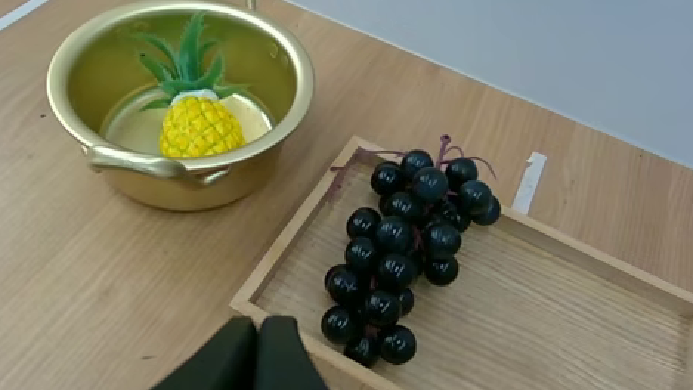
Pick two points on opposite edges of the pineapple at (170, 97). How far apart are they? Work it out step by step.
True size ≈ 6.6 cm
Edge pixels: (142, 109), (222, 78)
Size in pixels = √((222 − 142)² + (109 − 78)²) = 86 px
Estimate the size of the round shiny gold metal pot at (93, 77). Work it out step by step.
True size ≈ 15.7 cm
Edge pixels: (127, 6), (253, 189)
Size in pixels = √((253 − 127)² + (189 − 6)²) = 222 px
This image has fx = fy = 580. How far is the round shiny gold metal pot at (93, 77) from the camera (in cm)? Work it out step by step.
Distance from the camera = focal length × true size ÷ size in pixels = 580 × 15.7 ÷ 222 = 41.0 cm
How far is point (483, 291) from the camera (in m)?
0.36
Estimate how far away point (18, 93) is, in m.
0.44
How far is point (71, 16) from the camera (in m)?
0.50
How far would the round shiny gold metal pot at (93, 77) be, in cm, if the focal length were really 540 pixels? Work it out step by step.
Distance from the camera = focal length × true size ÷ size in pixels = 540 × 15.7 ÷ 222 = 38.2 cm
